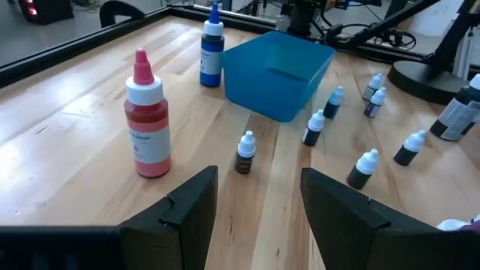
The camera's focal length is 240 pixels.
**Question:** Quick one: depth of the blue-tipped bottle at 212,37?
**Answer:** about 34.3 centimeters

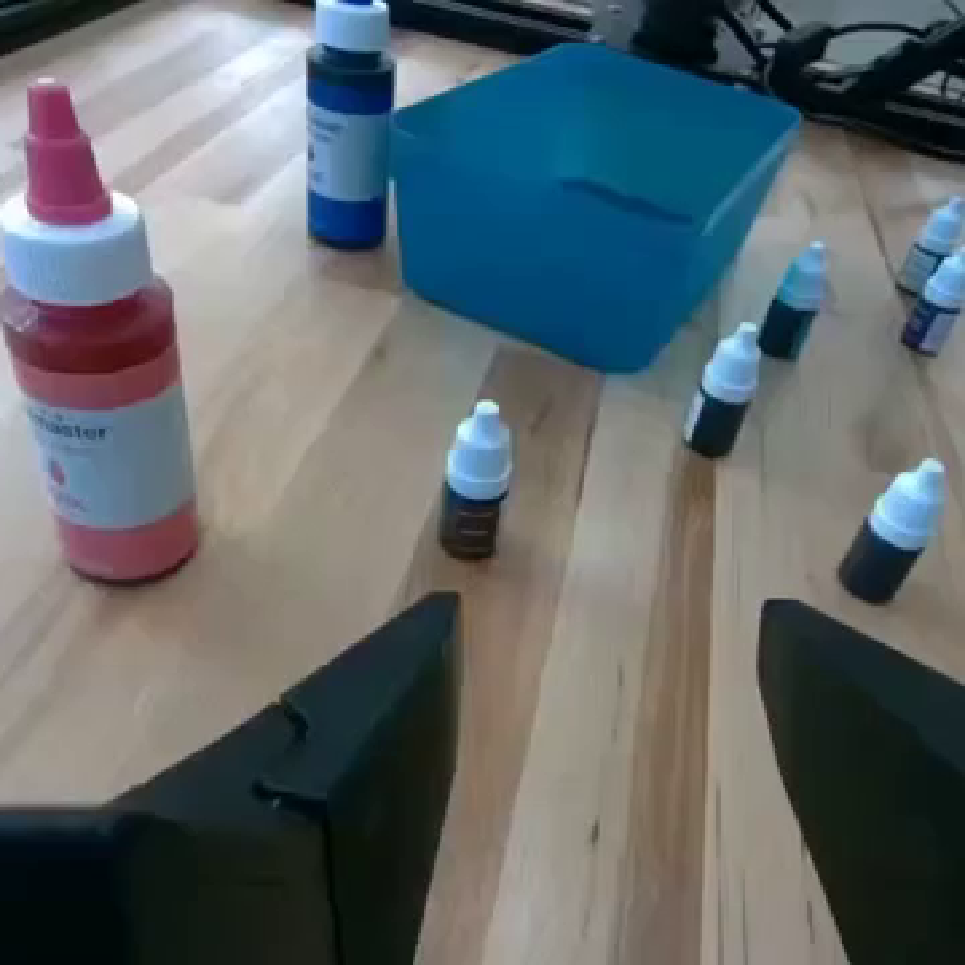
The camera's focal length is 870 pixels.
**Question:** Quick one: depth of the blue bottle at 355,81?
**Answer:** about 33.0 centimeters

